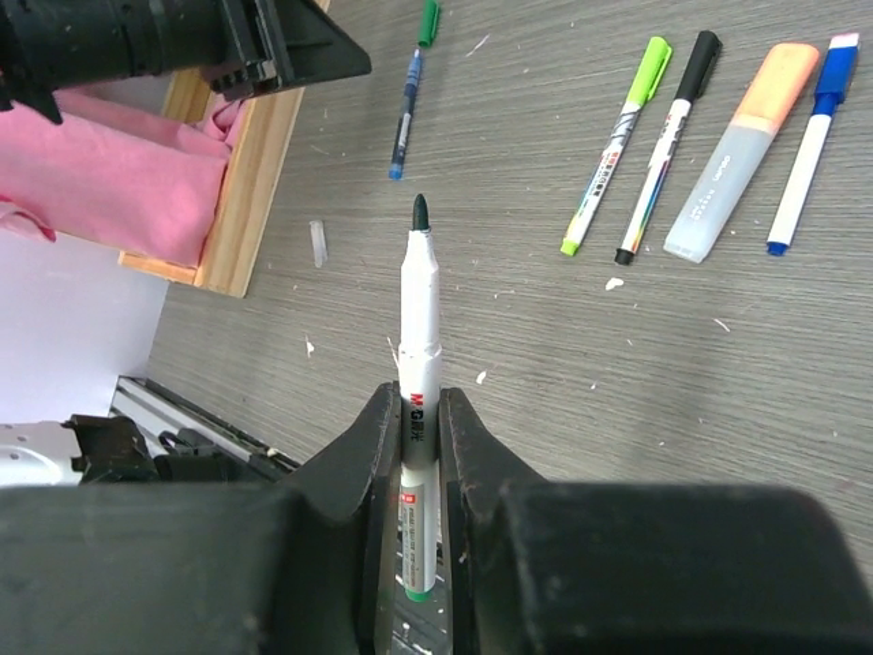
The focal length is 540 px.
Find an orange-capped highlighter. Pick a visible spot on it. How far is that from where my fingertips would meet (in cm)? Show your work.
Where the fingertips would meet: at (421, 398), depth ≈ 14.9 cm
Orange-capped highlighter: at (786, 68), depth ≈ 26.6 cm
Forward = object depth - fingertip depth = 26.6 - 14.9 = 11.7 cm
Right of the fingertips ≈ 18.2 cm
Down from the fingertips ≈ -15.1 cm
Straight-line distance = √(forward² + right² + down²) = √(11.7² + 18.2² + (-15.1)²) = 26.4 cm
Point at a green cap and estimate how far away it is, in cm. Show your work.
Location: (659, 51)
Edges: (638, 102), (664, 39)
Apparent span = √((664 - 638)² + (102 - 39)²) = 68 px
Physical span ≈ 3.9 cm
Distance from the camera = focal length · physical span / apparent span = 540 · 3.9 / 68 = 31.0 cm
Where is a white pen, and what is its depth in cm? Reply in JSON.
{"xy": [419, 354], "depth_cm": 12.1}
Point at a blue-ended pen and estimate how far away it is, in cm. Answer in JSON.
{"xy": [413, 74], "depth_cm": 46.2}
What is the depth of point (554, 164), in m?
0.363
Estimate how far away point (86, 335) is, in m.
0.686
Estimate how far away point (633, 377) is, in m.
0.303
